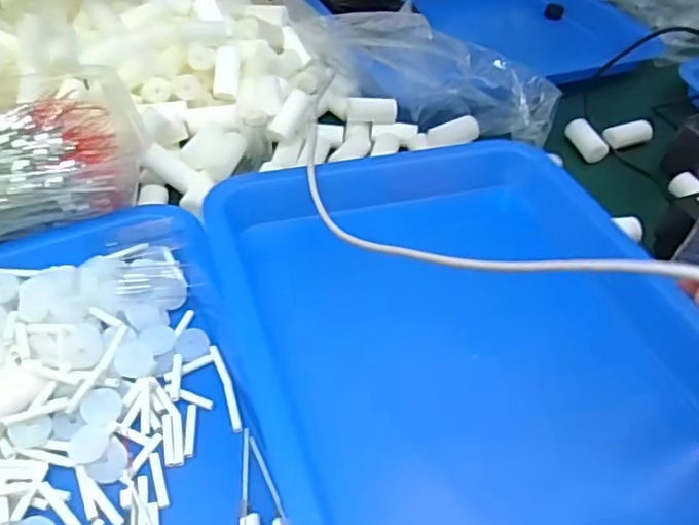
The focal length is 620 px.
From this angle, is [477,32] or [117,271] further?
[477,32]

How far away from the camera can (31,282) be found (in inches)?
14.94

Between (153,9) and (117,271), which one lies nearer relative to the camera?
(117,271)

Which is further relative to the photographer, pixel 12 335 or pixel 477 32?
pixel 477 32

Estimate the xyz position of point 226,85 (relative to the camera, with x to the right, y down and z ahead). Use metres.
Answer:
(-0.103, -0.148, 0.524)

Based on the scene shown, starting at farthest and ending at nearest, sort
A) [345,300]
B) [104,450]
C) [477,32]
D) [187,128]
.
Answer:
[477,32] → [187,128] → [345,300] → [104,450]

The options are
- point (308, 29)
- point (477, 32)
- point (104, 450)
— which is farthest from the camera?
point (477, 32)

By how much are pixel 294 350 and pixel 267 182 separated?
4.79 inches

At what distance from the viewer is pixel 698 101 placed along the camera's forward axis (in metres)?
0.614

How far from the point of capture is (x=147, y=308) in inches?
15.37

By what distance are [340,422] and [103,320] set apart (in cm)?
15.8

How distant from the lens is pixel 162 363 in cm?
36.8

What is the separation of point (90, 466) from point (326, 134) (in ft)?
1.050

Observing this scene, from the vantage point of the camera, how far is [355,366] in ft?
1.198

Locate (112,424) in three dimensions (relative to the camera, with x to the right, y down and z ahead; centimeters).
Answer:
(-12.9, 8.8, 34.0)

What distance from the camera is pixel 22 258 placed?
0.402 metres

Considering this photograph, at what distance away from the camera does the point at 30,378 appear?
0.338m

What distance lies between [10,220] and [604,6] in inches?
25.56

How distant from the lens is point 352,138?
533mm

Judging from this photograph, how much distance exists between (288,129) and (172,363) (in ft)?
0.728

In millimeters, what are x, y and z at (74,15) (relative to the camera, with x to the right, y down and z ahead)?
(-235, -210, 532)

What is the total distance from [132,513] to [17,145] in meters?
0.245

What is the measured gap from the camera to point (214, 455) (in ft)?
1.121
